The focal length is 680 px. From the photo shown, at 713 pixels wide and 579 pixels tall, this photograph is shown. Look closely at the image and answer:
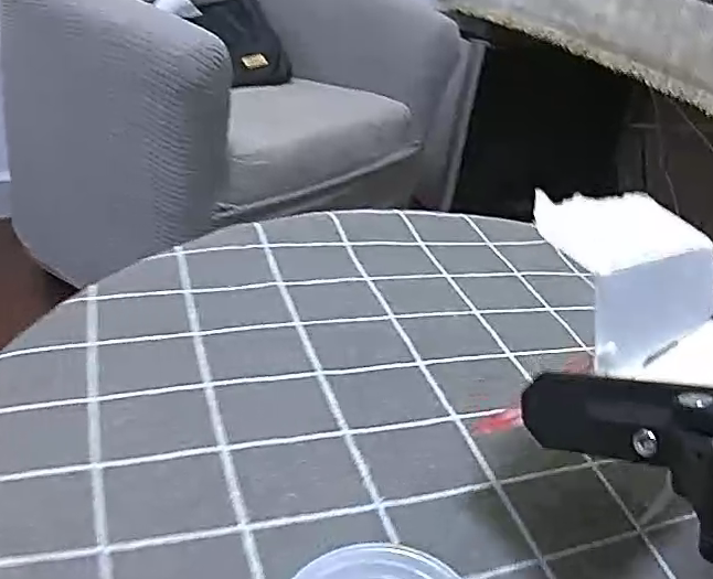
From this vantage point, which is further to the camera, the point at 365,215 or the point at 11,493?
the point at 365,215

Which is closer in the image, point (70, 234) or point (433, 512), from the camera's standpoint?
point (433, 512)

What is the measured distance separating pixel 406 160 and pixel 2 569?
3.823 ft

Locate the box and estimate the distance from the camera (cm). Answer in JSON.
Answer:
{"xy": [649, 289], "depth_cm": 15.9}

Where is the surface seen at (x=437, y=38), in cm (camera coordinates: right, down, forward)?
(14.3, -47.4, 119.7)

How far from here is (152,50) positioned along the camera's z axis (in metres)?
0.74

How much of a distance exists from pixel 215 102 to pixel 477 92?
2.842ft

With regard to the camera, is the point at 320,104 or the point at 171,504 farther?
the point at 320,104

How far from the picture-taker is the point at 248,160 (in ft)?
3.02

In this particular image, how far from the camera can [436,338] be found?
27.9 centimetres

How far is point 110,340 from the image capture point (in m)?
0.25

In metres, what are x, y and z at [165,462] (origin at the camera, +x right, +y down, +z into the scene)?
(-0.060, 0.052, 0.200)

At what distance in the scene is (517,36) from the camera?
145.8cm

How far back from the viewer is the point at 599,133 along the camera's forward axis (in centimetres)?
166.6

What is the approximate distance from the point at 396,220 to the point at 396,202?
0.94 meters

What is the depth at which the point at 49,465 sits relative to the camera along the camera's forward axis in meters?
0.19

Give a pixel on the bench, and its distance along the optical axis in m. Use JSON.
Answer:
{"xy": [185, 396], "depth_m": 0.228}

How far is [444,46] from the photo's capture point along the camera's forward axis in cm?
121.0

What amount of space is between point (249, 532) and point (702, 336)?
14.5cm
